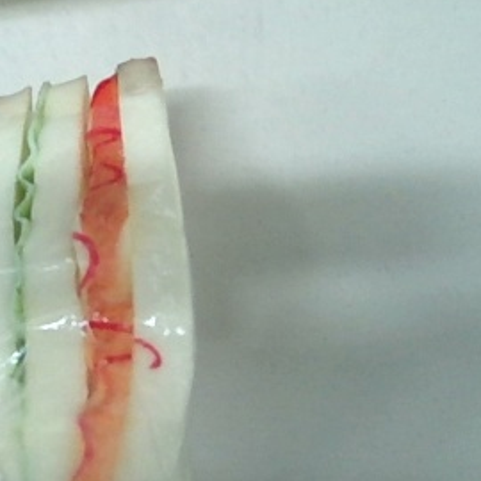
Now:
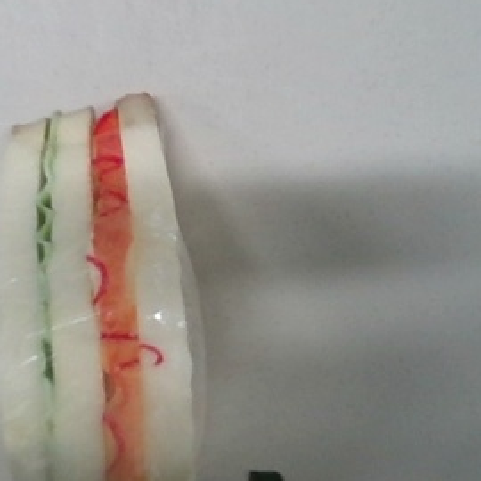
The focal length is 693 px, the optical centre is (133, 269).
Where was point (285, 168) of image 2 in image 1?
[329, 225]
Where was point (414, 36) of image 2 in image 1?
[450, 104]
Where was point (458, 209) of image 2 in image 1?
out of view
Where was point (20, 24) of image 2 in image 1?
hidden
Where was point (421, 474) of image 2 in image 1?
out of view
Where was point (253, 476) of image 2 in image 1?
on the gripper
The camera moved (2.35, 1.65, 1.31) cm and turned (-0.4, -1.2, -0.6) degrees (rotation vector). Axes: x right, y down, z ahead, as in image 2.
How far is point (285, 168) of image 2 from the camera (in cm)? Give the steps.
In image 1: (329, 225)
Lens distortion: small
Corrected for the turn = (329, 225) rotated by (0.4, 1.2, 0.6) degrees = (345, 222)
Disparity in x = 345 − 285 = 60 px
Pixels from centre = 345 − 133 = 212 px
Depth = (focal length × move right − pixels from centre × move ahead) ÷ disparity = (693 × 2.35 − 212 × 1.31) ÷ 60 = (1628.55 − 277.72) ÷ 60 = 1350.83 ÷ 60 = 22.5 cm
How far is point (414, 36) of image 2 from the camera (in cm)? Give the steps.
In image 1: (450, 104)
Lens distortion: small
Corrected for the turn = (450, 104) rotated by (0.4, 1.2, 0.6) degrees = (470, 101)
Disparity in y = 101 − 36 = 65 px
Pixels from centre = 101 − 269 = -168 px
Depth = (focal length × move down − pixels from centre × move ahead) ÷ disparity = (693 × 1.65 − (-168) × 1.31) ÷ 65 = (1143.45 − (-220.08)) ÷ 65 = 1363.53 ÷ 65 = 21.0 cm
